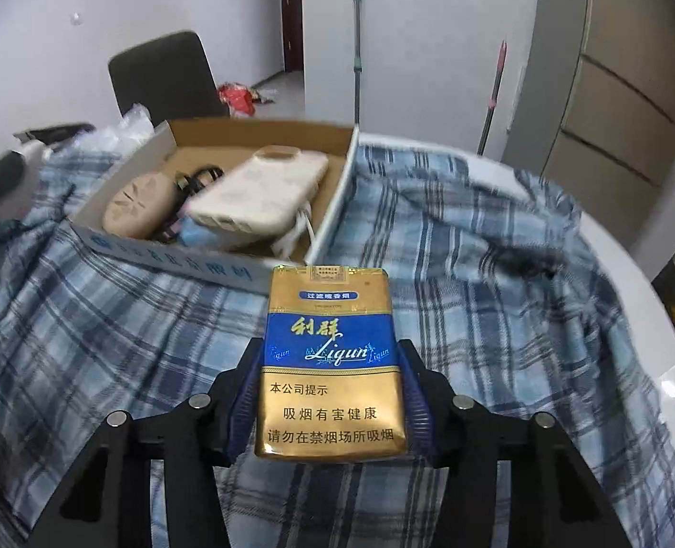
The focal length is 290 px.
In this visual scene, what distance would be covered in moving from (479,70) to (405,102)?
0.364 metres

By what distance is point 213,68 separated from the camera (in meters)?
2.019

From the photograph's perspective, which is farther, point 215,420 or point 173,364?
point 173,364

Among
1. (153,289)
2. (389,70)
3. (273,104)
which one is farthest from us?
(273,104)

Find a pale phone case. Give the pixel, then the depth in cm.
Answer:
(257, 195), 19.6 cm

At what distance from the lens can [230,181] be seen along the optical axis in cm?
21.1

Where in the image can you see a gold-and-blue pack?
(329, 366)

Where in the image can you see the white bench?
(653, 333)

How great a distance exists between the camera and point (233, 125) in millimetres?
282

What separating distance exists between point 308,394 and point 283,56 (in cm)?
432.6

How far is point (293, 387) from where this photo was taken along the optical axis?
0.324 feet

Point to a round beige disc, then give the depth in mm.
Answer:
[138, 209], 209 mm

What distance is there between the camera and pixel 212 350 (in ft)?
0.539

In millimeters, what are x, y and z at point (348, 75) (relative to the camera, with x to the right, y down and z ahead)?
(56, -846, 1044)

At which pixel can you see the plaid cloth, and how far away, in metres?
(472, 285), 0.202 metres

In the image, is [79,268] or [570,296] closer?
[570,296]

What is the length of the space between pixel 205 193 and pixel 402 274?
15.5 cm

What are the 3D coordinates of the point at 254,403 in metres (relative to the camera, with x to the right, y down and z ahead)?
(-0.029, 0.046, 0.093)

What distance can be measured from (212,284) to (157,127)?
1010 millimetres

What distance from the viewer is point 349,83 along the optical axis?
107.0cm

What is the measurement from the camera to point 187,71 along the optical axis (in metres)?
0.727

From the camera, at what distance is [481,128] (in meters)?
1.065
